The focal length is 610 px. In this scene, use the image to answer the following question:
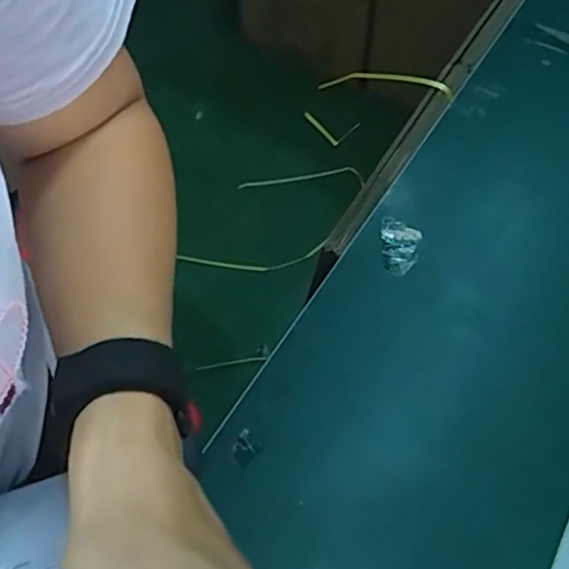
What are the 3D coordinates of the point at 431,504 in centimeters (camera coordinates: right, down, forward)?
(14.6, 21.8, 60.3)

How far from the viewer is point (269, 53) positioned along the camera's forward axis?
195.9cm

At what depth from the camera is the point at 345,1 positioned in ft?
5.319

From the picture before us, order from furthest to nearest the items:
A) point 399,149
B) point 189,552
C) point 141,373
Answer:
1. point 399,149
2. point 141,373
3. point 189,552

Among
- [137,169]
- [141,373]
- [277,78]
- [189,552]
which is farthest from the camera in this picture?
[277,78]

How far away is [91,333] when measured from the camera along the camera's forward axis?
0.837ft

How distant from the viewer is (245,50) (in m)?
2.037

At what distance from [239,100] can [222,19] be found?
27.4 cm

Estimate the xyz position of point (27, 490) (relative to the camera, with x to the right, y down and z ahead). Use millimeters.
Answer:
(-128, 103, 303)

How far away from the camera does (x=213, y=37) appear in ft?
6.879

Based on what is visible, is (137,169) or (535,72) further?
(535,72)

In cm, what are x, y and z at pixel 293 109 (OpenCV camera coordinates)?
(3.0, -57.8, 200.5)

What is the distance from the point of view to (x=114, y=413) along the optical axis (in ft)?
0.726

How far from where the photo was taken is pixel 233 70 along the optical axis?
210.4 centimetres

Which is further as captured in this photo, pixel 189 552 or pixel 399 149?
pixel 399 149

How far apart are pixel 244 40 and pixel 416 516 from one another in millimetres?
1775

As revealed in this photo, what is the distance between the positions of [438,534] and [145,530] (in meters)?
0.470

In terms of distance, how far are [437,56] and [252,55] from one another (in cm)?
62.8

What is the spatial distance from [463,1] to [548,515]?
4.512 ft

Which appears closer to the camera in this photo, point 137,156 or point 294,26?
point 137,156

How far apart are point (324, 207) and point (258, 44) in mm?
646

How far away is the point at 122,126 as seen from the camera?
321mm

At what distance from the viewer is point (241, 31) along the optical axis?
6.566 feet
